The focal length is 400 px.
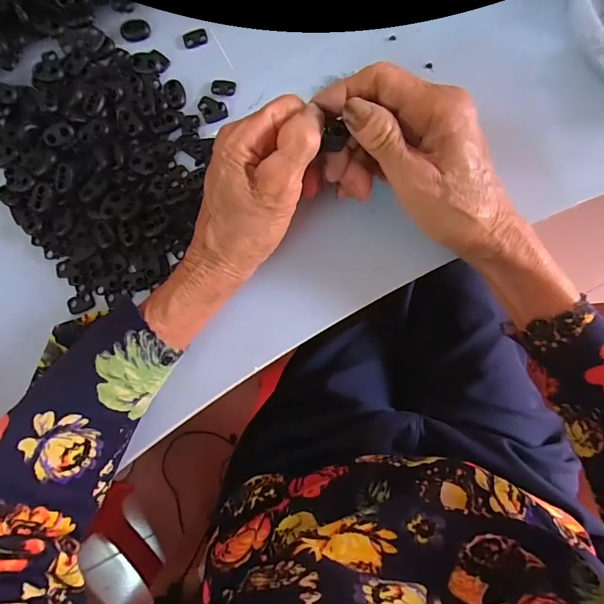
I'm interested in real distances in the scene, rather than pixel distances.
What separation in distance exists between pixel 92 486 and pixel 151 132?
0.24m

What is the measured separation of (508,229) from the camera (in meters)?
0.22

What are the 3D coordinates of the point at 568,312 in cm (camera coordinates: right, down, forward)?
(14.9, 0.6, 22.5)

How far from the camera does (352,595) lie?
0.739 ft

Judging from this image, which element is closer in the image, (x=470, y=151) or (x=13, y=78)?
(x=470, y=151)

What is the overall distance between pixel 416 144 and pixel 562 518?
0.34 metres

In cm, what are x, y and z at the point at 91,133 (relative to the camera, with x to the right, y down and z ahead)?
(-15.2, -12.1, 28.6)

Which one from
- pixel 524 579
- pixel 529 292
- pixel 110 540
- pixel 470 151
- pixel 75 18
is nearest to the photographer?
pixel 470 151

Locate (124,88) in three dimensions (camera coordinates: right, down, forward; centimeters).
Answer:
(-13.0, -15.6, 29.1)

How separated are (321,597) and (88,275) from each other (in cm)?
25.4

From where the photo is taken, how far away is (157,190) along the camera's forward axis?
283mm

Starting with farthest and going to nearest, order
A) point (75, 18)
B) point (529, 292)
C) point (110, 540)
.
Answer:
point (110, 540), point (75, 18), point (529, 292)

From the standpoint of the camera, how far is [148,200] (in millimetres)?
281

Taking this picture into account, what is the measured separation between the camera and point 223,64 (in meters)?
0.30

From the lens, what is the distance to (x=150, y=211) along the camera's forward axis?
0.915 feet

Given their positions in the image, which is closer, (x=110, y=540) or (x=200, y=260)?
(x=200, y=260)

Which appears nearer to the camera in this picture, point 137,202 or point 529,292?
point 529,292

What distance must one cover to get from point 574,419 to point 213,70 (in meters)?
0.34

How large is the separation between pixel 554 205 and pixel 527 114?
0.213 feet

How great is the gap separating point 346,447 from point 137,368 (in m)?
0.21

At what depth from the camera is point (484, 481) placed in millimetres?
324

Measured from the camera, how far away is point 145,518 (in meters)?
0.99

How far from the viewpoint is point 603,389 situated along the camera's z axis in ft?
0.76
